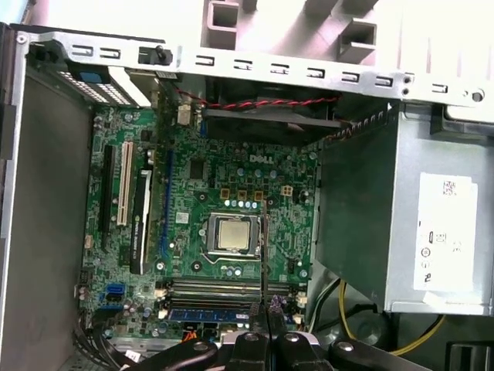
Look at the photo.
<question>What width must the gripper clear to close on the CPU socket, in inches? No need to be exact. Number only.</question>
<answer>2</answer>
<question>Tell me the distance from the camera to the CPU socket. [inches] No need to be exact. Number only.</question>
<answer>13</answer>
